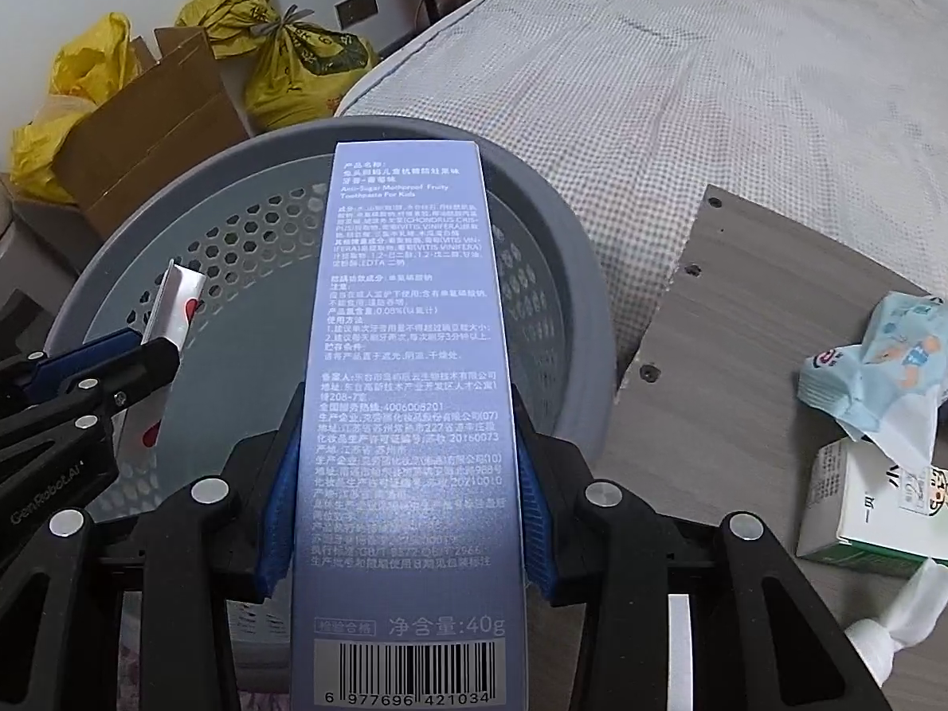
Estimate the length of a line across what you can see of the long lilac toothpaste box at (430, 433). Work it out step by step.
True size ≈ 4.2 cm
Endpoints: (301, 433), (513, 433)
Size in pixels = 513 - 301 = 212 px
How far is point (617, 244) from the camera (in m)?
0.341
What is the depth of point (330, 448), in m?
0.092
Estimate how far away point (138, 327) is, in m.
0.258
